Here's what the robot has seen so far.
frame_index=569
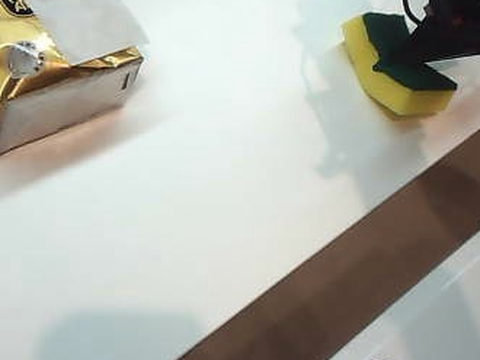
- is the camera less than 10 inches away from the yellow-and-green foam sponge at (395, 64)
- no
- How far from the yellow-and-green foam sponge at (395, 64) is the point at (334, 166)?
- About 4.4 inches, straight-line.
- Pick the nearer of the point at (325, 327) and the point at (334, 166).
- The point at (334, 166) is nearer the lens.
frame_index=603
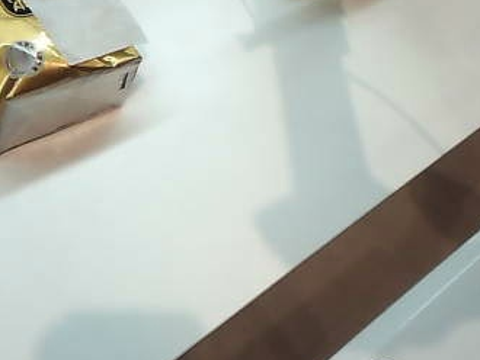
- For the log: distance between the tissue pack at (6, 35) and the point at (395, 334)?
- ~12.7 inches
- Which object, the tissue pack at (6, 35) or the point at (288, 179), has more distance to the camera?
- The point at (288, 179) is the farther one.
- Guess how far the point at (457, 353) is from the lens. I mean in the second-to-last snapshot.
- It's roughly 18.9 inches from the lens.
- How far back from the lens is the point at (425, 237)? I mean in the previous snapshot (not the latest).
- It's 62.1 inches away.
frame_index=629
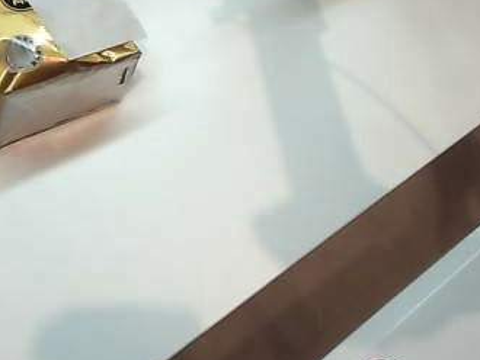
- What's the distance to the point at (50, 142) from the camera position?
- Approximately 17.0 inches.
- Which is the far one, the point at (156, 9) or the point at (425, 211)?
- It's the point at (425, 211).
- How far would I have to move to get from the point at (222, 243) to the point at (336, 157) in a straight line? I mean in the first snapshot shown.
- Roughly 5.2 inches in a straight line.
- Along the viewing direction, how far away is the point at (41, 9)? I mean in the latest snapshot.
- That's 15.7 inches.
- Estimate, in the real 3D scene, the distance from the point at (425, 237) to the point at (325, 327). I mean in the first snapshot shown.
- It's about 15.2 inches.
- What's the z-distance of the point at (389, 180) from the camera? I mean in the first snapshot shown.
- The camera is 21.1 inches from the point at (389, 180).
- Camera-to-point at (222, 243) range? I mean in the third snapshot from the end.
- The camera is 17.6 inches from the point at (222, 243).
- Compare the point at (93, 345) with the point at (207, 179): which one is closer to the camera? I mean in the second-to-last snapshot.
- The nearer one is the point at (93, 345).
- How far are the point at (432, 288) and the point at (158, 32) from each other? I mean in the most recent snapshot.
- Estimated: 11.3 inches.
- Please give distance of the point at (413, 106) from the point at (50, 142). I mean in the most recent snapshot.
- Around 12.7 inches, point to point.
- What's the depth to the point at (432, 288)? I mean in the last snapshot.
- 19.8 inches, roughly.
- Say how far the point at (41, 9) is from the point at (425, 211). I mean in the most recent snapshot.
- I get 53.6 inches.
